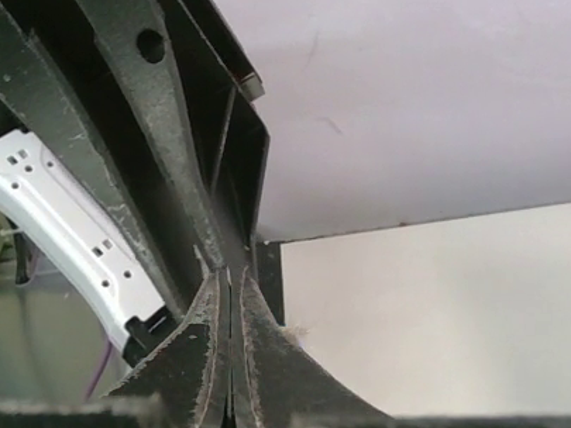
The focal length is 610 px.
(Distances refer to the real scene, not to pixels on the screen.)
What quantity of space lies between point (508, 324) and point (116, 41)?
0.533 meters

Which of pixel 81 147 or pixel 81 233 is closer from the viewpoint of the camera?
pixel 81 147

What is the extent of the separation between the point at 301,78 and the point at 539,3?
0.850 ft

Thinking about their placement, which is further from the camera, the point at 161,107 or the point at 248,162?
the point at 248,162

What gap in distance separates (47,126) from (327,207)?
2.098 feet

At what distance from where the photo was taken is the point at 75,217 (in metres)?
0.471

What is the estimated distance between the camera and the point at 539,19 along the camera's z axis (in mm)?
668

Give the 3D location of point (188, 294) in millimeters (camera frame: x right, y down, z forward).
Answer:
(-28, 23, 172)

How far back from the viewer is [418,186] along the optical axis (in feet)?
2.574

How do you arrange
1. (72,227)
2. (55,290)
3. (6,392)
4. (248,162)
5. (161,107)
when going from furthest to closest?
(55,290)
(6,392)
(72,227)
(248,162)
(161,107)

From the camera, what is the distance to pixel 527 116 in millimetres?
734

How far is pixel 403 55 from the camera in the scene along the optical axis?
68.4 cm

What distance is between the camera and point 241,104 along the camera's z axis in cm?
21.3

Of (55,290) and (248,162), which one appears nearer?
(248,162)

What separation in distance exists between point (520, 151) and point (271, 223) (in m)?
0.320

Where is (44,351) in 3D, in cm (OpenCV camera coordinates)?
(-26.8, 15.2, 65.1)

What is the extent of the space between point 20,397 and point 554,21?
0.684 m

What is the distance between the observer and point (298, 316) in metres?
0.653

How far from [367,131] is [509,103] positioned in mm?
164

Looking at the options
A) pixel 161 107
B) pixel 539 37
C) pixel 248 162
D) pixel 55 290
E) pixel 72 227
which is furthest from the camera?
pixel 55 290

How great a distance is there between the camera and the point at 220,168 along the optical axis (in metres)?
0.193

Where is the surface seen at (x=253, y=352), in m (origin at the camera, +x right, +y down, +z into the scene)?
(-0.005, 0.022, 0.096)

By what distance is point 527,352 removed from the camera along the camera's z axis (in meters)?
0.574
